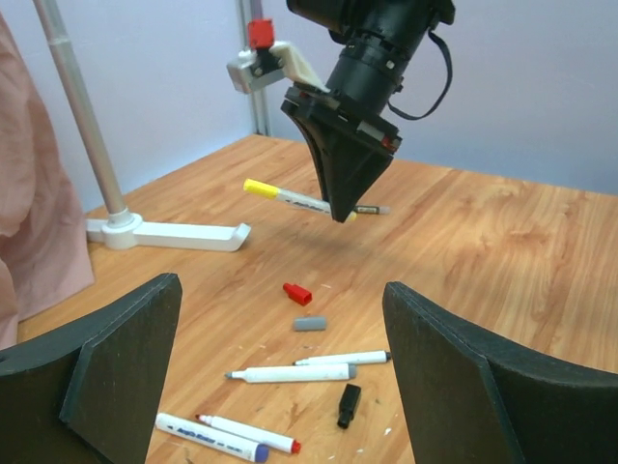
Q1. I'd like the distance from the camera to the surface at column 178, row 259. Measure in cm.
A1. The depth is 52.1 centimeters.

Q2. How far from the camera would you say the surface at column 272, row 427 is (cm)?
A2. 31.6 centimeters, roughly.

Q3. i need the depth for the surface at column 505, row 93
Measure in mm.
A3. I'd estimate 664 millimeters.

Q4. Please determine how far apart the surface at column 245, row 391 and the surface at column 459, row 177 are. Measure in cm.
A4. approx 48.4 centimeters

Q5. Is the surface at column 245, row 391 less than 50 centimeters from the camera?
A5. Yes

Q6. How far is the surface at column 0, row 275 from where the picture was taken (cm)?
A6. 37.8 centimeters or so.

